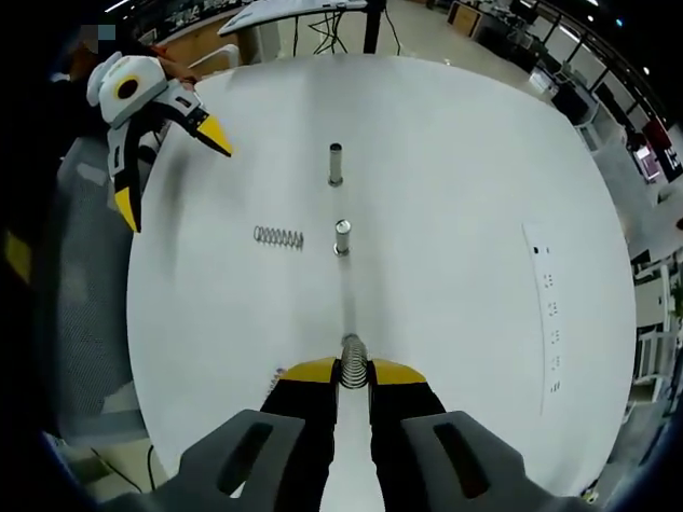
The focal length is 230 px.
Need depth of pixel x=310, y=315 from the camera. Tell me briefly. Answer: Maybe 0.211 m.
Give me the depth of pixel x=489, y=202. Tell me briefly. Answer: Around 0.254 m.
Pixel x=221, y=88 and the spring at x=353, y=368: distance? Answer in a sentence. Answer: My estimate is 0.511 m.
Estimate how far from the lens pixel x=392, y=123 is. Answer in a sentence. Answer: That's 0.285 m.
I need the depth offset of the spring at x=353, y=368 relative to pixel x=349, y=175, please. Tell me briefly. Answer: Something like -0.138 m.
